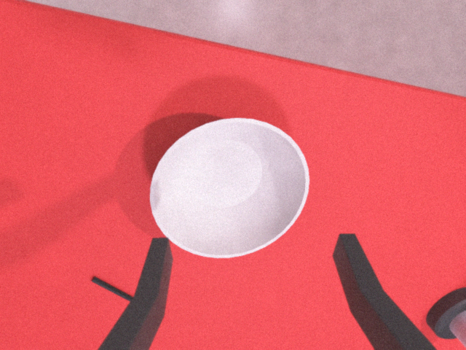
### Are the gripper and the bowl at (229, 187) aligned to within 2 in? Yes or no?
no

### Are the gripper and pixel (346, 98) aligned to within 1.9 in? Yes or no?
no

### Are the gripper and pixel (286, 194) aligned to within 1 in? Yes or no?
no

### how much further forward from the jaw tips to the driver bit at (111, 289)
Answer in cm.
8 cm along the approach axis.

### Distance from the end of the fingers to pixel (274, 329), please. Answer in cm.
About 31 cm straight-line.

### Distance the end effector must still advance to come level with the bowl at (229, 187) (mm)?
I'd say 121 mm.

